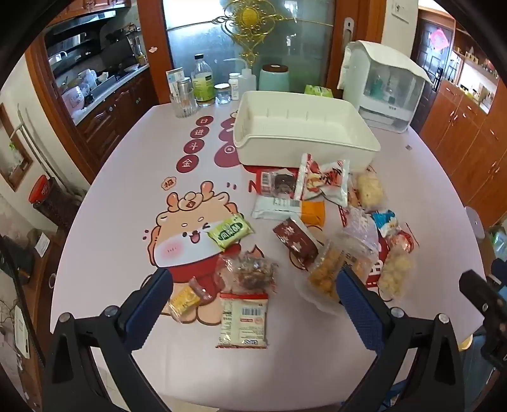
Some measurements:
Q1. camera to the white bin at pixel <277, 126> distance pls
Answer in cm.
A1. 50.5

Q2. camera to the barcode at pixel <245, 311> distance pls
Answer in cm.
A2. 24.4

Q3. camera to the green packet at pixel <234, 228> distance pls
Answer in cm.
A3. 31.3

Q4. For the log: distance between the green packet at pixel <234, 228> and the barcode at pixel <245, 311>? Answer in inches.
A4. 5.2

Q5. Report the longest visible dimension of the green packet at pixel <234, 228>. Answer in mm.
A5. 61

